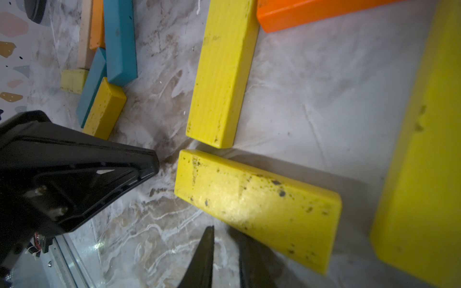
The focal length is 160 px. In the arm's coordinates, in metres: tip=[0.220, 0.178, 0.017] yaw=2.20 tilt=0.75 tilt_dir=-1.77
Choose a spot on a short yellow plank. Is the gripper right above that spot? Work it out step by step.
Short yellow plank: pixel (111, 98)
Where the gripper would land: (233, 231)
Error right in the picture ≈ -0.127 m
Error up in the picture ≈ 0.094 m
Picture right, in the arm's axes = (cos(yaw), sin(yaw)) = (cos(2.20), sin(2.20)) = (-0.589, 0.808)
Picture up, in the arm's axes = (-sin(yaw), cos(yaw)) = (-0.808, -0.589)
Move = error right × picture right + error up × picture up = -0.127 × (-0.589, 0.808) + 0.094 × (-0.808, -0.589) = (-0.001, -0.158) m
Target = tip + move = (0.220, 0.178) + (-0.001, -0.158) = (0.219, 0.020) m
Distance to move = √((-0.001)² + (-0.158)²) = 0.158 m
Lined up (within 0.02 m)? 0.158 ≥ 0.02, so no
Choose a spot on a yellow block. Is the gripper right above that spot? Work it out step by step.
Yellow block: pixel (287, 212)
Where the gripper would land: (233, 231)
Error right in the picture ≈ 0.036 m
Error up in the picture ≈ 0.021 m
Picture right, in the arm's axes = (cos(yaw), sin(yaw)) = (cos(2.20), sin(2.20)) = (-0.589, 0.808)
Picture up, in the arm's axes = (-sin(yaw), cos(yaw)) = (-0.808, -0.589)
Move = error right × picture right + error up × picture up = 0.036 × (-0.589, 0.808) + 0.021 × (-0.808, -0.589) = (-0.038, 0.017) m
Target = tip + move = (0.220, 0.178) + (-0.038, 0.017) = (0.182, 0.195) m
Distance to move = √((-0.038)² + 0.017²) = 0.042 m
Lined up (within 0.02 m)? 0.042 ≥ 0.02, so no
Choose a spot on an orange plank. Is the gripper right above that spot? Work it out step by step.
Orange plank: pixel (281, 14)
Where the gripper would land: (233, 231)
Error right in the picture ≈ 0.034 m
Error up in the picture ≈ 0.105 m
Picture right, in the arm's axes = (cos(yaw), sin(yaw)) = (cos(2.20), sin(2.20)) = (-0.589, 0.808)
Picture up, in the arm's axes = (-sin(yaw), cos(yaw)) = (-0.808, -0.589)
Move = error right × picture right + error up × picture up = 0.034 × (-0.589, 0.808) + 0.105 × (-0.808, -0.589) = (-0.105, -0.034) m
Target = tip + move = (0.220, 0.178) + (-0.105, -0.034) = (0.115, 0.144) m
Distance to move = √((-0.105)² + (-0.034)²) = 0.110 m
Lined up (within 0.02 m)? 0.110 ≥ 0.02, so no
